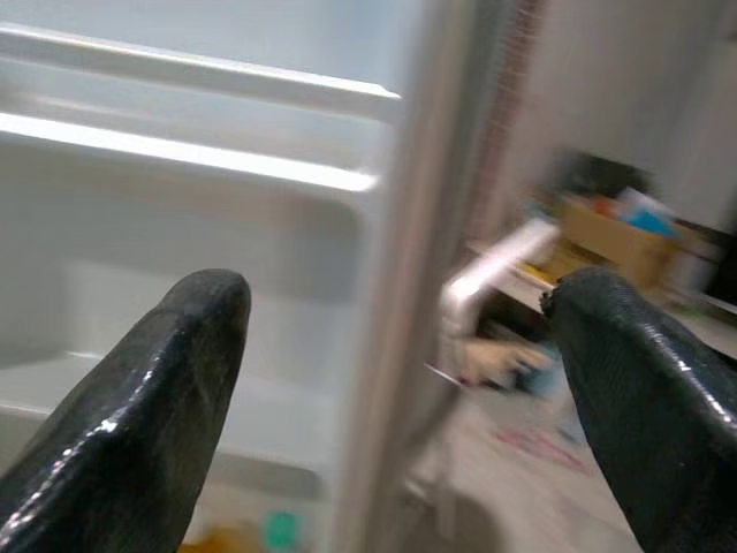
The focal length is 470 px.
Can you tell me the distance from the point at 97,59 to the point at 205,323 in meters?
0.23

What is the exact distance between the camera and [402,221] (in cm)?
27.0

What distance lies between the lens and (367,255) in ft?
0.88

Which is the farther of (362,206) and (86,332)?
(86,332)

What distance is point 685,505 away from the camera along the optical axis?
6.3cm

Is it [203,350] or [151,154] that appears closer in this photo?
[203,350]

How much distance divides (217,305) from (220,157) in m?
0.19

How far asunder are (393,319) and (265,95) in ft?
0.48

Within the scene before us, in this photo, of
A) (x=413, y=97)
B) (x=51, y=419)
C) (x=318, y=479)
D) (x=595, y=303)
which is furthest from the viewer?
(x=318, y=479)

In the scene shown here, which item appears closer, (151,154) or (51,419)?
(51,419)

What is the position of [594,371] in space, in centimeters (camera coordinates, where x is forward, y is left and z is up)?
(8.1, -4.0, -1.7)

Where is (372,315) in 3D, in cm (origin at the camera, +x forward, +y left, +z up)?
(28.0, -0.3, -2.6)

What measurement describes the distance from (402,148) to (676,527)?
212 millimetres

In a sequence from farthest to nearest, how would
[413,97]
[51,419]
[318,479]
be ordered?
[318,479] > [413,97] > [51,419]

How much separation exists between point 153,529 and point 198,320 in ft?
0.10

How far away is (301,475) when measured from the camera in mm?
330

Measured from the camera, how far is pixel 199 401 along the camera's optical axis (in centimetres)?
7.2

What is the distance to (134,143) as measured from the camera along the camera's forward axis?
0.831 ft

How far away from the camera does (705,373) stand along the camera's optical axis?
6.3 cm

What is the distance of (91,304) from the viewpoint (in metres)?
0.36

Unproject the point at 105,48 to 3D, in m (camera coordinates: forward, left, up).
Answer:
(0.231, 0.130, 0.110)

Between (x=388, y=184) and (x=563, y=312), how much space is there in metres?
0.17

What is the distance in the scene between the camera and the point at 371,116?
23.4 centimetres
